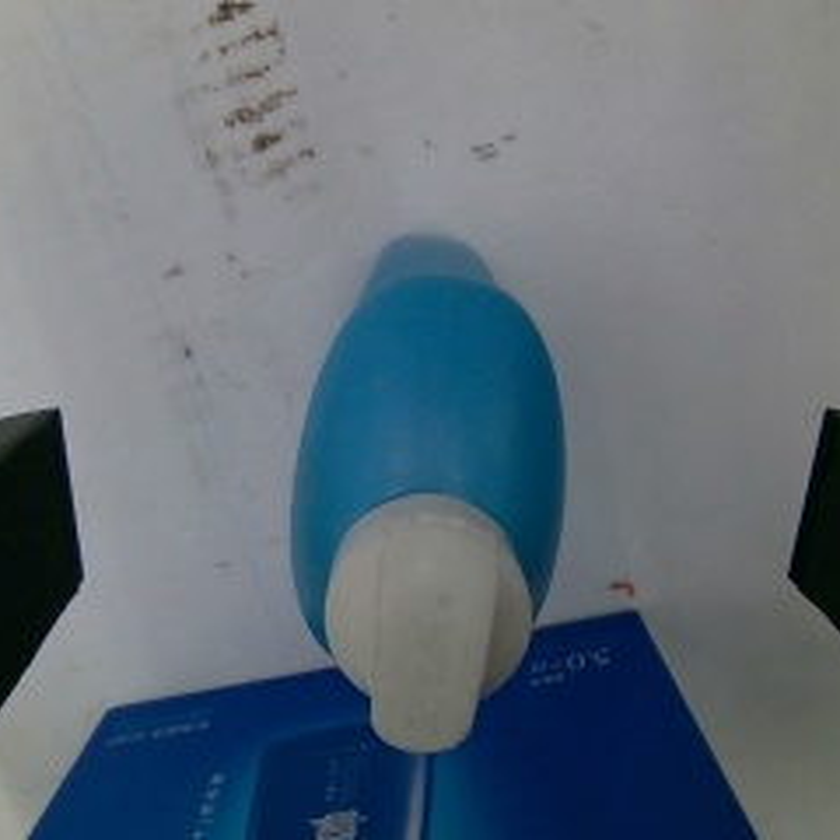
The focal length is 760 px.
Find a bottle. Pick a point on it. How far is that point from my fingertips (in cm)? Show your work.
Where the fingertips would meet: pixel (435, 433), depth ≈ 11.2 cm
Bottle: pixel (425, 512), depth ≈ 12.2 cm
Forward = object depth - fingertip depth = 12.2 - 11.2 = 1.0 cm
Right of the fingertips ≈ -0.1 cm
Down from the fingertips ≈ 1.3 cm
Total distance = √(forward² + right² + down²) = √(1.0² + (-0.1)² + 1.3²) = 1.6 cm
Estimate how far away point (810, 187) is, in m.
0.28
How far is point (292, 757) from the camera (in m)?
0.29
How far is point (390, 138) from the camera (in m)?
0.27
